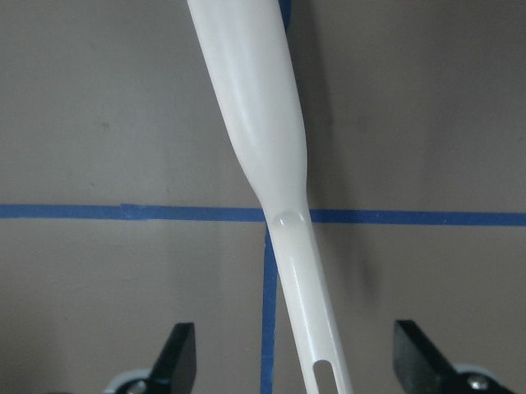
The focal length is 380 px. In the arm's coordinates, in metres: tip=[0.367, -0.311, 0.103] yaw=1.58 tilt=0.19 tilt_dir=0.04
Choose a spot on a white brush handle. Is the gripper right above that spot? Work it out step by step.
White brush handle: pixel (240, 32)
Spot straight below the gripper: (288, 291)
Gap right in the picture ≈ -0.022 m
Gap up in the picture ≈ 0.124 m
Picture right, in the arm's axes = (cos(yaw), sin(yaw)) = (cos(1.58), sin(1.58)) = (-0.009, 1.000)
Picture up, in the arm's axes = (-sin(yaw), cos(yaw)) = (-1.000, -0.009)
Move = gap right * picture right + gap up * picture up = -0.022 * (-0.009, 1.000) + 0.124 * (-1.000, -0.009) = (-0.124, -0.023) m
Goal = tip + move = (0.367, -0.311) + (-0.124, -0.023) = (0.243, -0.334) m
Distance to move = sqrt((-0.124)^2 + (-0.023)^2) = 0.126 m
Lined up (within 0.02 m)? 0.126 >= 0.02, so no
